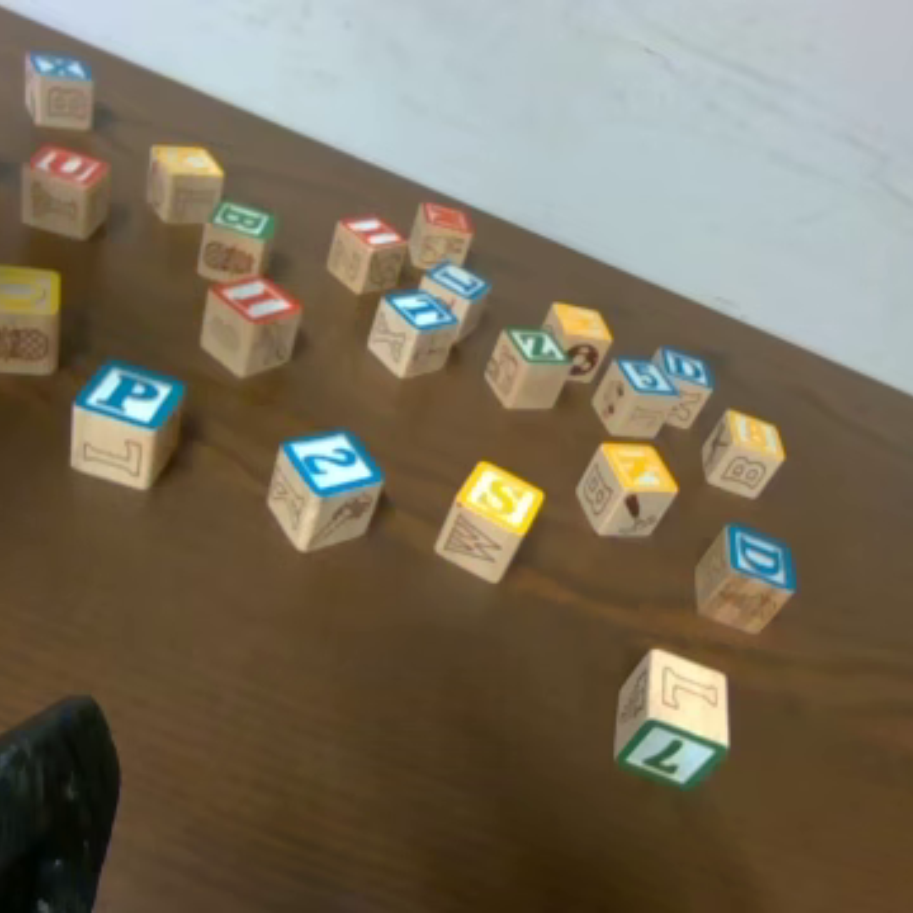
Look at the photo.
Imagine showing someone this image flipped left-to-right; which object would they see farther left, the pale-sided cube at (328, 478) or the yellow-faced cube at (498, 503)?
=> The yellow-faced cube.
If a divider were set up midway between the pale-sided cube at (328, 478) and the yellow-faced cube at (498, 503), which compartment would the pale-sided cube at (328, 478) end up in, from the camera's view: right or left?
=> Left.
